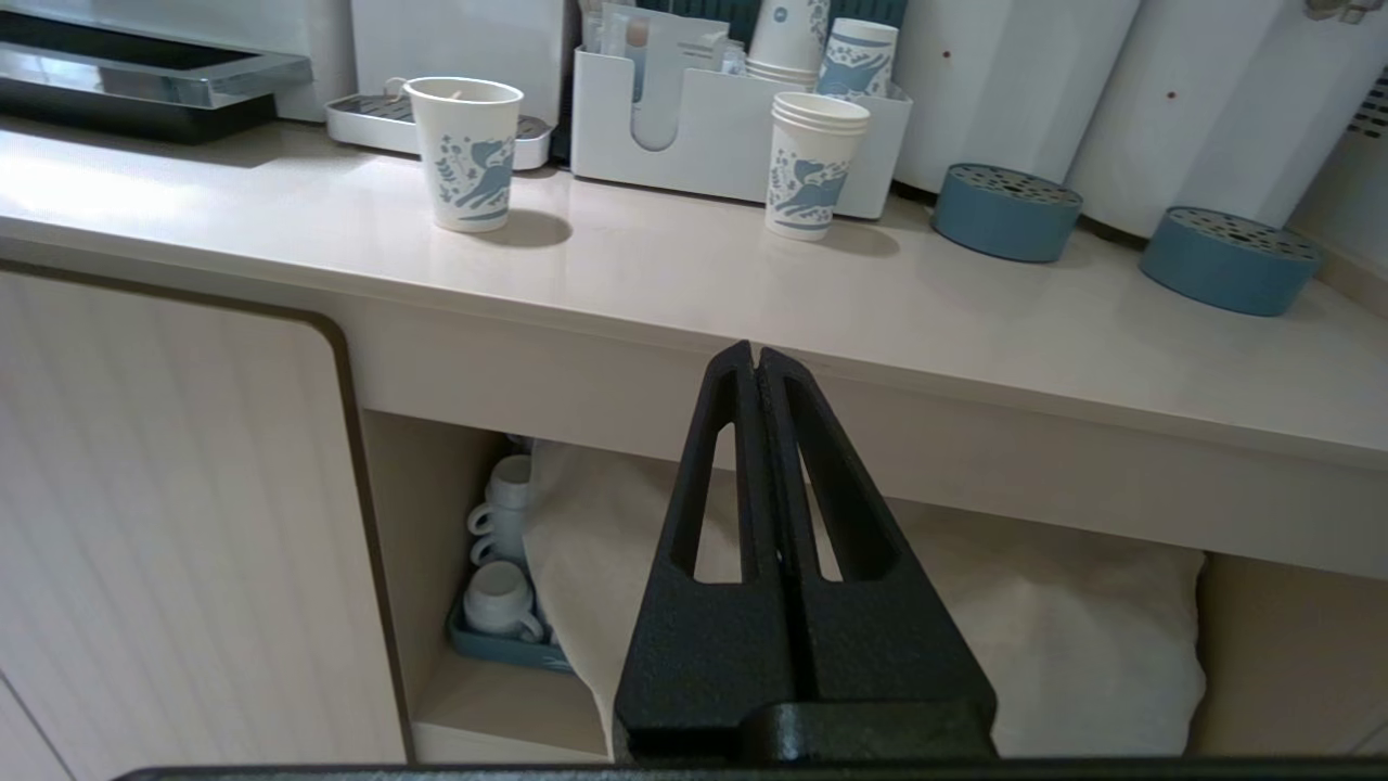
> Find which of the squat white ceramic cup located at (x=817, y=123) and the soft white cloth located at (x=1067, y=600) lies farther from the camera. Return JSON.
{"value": "soft white cloth"}
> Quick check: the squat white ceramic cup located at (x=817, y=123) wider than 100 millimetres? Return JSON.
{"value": false}
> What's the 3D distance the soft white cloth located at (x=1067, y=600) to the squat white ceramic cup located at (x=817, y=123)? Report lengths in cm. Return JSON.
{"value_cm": 51}
